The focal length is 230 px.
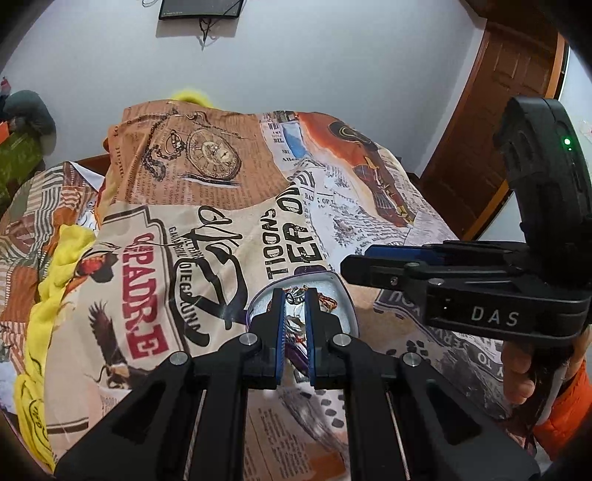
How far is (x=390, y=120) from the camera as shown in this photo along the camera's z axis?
58.46 inches

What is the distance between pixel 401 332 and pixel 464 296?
0.144m

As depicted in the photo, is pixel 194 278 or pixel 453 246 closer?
pixel 453 246

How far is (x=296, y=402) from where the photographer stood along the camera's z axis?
0.510ft

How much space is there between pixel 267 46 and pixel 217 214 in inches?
42.90

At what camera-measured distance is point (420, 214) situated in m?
0.422

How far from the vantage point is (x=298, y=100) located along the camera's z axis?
1186 millimetres

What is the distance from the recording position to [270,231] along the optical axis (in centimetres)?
27.3

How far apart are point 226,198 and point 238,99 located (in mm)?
979

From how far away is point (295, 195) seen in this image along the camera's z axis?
0.326 m

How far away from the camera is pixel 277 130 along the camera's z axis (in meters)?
0.614

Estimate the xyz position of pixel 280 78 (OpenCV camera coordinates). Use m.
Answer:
(-0.090, -0.896, 1.041)

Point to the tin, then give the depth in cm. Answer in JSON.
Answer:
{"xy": [345, 298], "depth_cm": 21.0}

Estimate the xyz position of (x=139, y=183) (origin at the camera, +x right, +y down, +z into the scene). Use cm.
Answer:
(-26.9, -9.4, 31.3)

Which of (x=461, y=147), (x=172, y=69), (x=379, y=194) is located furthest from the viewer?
(x=461, y=147)

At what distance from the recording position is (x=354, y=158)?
0.555m

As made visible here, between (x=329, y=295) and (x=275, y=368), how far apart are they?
0.492 feet

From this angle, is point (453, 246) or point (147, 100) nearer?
point (453, 246)
